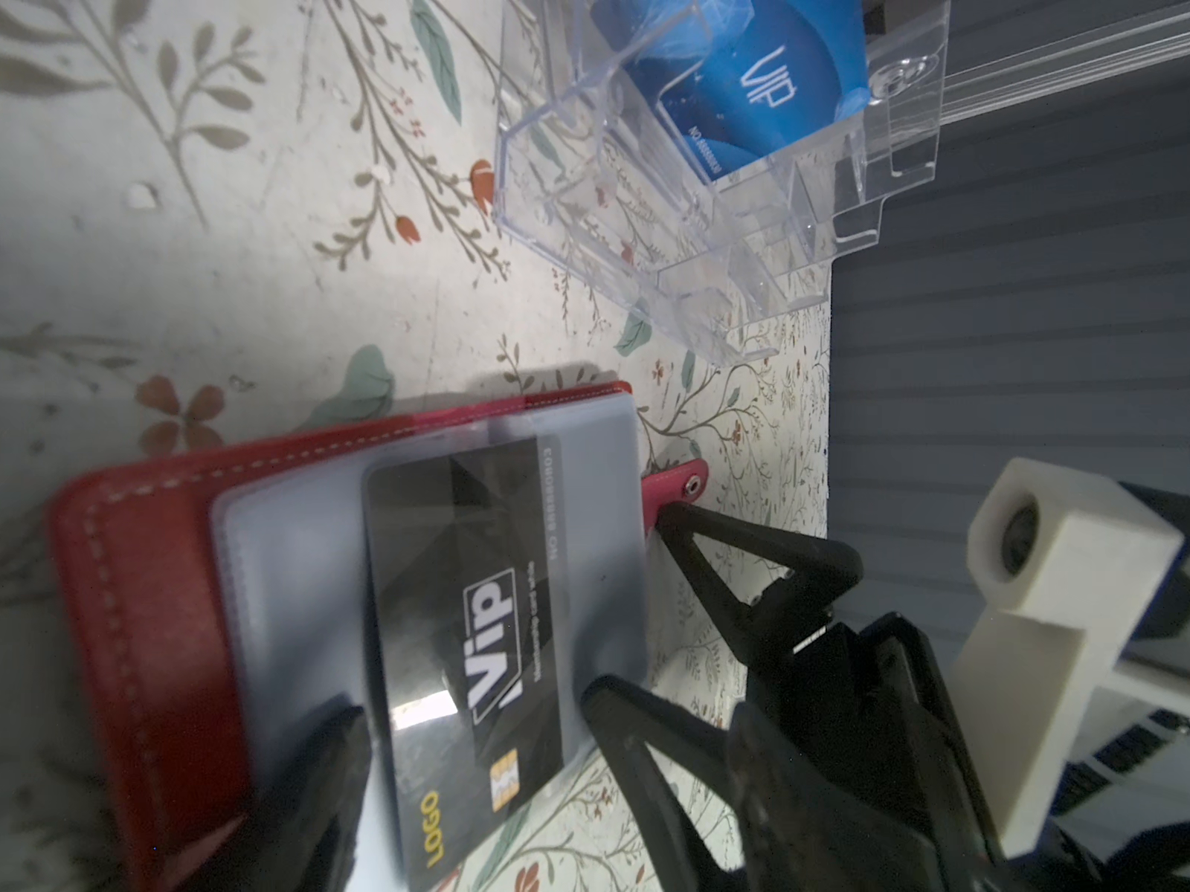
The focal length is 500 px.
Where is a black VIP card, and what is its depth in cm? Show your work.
Pixel: (457, 509)
Edge pixels: (452, 455), (484, 838)
Size in the image = sqrt((484 - 452)^2 + (838 - 455)^2) = 384 px
Actual size ≈ 8.3 cm
Distance = focal length * actual size / size in the image = 500 * 8.3 / 384 = 10.8 cm
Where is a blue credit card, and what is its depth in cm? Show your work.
Pixel: (755, 82)
Edge pixels: (639, 89), (869, 89)
Size in the image = 869 - 639 = 230 px
Actual size ≈ 7.1 cm
Distance = focal length * actual size / size in the image = 500 * 7.1 / 230 = 15.4 cm
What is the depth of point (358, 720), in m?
0.09
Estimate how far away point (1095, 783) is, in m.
0.13
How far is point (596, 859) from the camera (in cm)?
18.2
